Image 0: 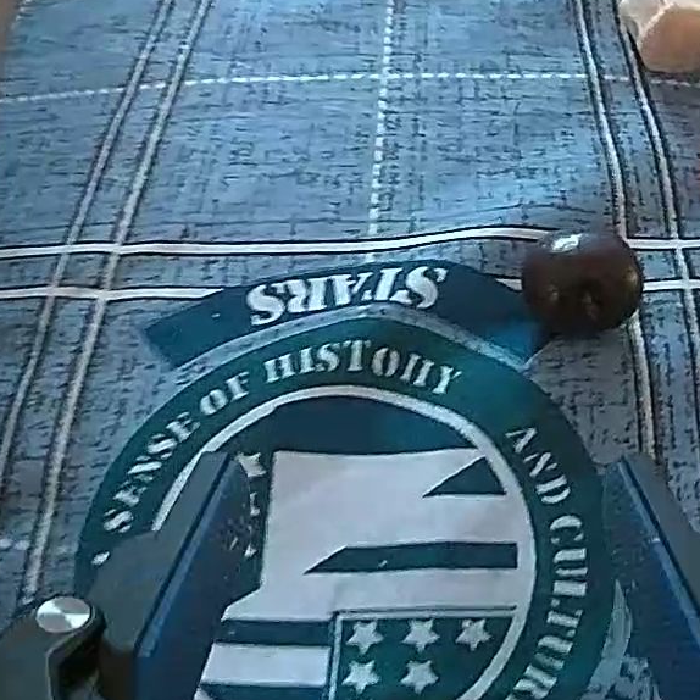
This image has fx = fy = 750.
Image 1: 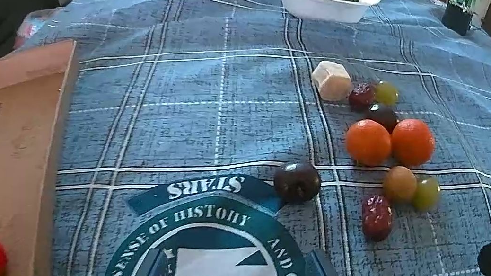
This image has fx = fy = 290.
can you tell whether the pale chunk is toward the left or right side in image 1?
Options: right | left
right
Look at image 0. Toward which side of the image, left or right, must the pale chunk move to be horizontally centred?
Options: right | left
left
